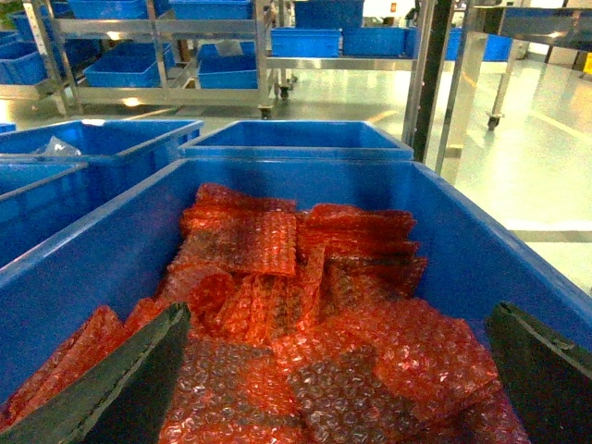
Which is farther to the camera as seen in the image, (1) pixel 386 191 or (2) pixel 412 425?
(1) pixel 386 191

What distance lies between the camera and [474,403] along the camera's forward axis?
9.53 inches

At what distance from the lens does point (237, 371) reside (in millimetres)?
255

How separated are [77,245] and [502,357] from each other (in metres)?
0.29

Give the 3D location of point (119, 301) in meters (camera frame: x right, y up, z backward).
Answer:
(-0.167, -0.065, -0.338)

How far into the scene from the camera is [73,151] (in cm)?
80.7

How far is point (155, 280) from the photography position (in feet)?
1.35

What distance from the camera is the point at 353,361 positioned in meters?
0.26

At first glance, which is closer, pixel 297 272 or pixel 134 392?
pixel 134 392

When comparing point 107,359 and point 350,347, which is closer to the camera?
point 107,359

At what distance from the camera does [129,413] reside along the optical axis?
2.81 inches

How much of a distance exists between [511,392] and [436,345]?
0.18 m

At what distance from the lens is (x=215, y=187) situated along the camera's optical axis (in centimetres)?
51.4

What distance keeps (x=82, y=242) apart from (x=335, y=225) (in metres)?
0.28

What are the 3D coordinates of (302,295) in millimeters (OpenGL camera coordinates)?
(0, -65, -368)

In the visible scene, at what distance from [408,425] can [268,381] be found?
9.4 centimetres

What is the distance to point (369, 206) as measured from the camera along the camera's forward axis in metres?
0.57

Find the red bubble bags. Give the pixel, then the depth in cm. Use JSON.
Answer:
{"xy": [305, 305], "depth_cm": 34.0}
